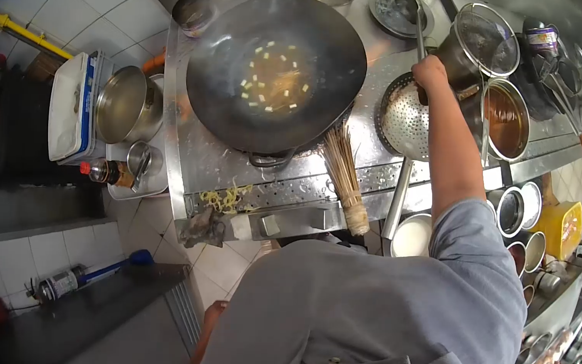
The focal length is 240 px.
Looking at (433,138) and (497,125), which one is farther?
(497,125)

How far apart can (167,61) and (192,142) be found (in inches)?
13.03

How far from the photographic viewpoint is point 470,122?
1.595ft

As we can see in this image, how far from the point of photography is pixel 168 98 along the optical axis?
691mm

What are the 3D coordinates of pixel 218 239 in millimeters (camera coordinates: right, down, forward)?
(-217, 172, 668)

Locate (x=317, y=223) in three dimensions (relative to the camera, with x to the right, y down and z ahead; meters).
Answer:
(0.072, 0.113, 0.639)

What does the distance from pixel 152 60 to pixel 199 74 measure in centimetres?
78.8

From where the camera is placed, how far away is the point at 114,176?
619mm

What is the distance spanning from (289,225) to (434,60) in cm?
54.6

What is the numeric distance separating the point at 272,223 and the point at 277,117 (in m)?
0.286

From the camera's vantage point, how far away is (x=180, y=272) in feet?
4.501

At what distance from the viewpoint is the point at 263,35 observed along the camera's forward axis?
0.578 metres

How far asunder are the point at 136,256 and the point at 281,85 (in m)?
1.628

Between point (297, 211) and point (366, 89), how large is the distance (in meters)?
0.413

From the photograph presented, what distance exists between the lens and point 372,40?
2.111 ft

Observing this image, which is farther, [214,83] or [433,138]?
[214,83]

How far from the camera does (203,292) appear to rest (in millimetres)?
1455

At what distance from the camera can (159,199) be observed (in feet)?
4.713

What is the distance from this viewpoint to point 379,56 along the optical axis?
642 millimetres

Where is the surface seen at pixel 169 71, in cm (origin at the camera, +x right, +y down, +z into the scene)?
(-43.5, -37.7, 69.0)
